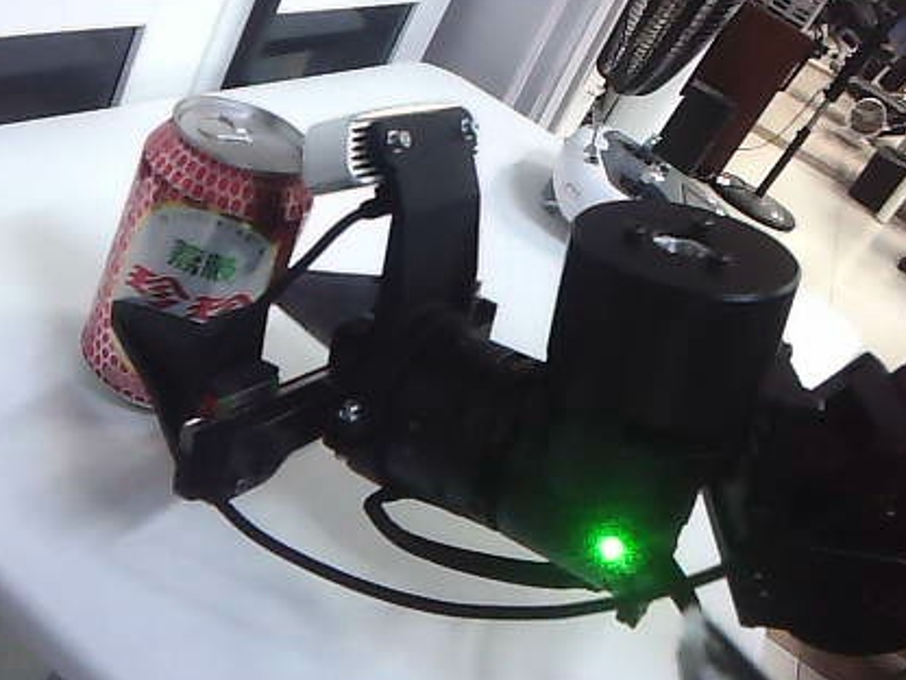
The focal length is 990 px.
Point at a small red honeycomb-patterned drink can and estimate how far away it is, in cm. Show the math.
Location: (216, 210)
Edges: (119, 230), (274, 281)
Span in pixels = √((274 - 119)² + (281 - 230)²) = 163 px
True span ≈ 5.6 cm
Depth = focal length × true span / span in pixels = 990 × 5.6 / 163 = 34.0 cm
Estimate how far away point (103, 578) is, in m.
0.315
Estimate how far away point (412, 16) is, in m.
0.927
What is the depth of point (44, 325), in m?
0.403
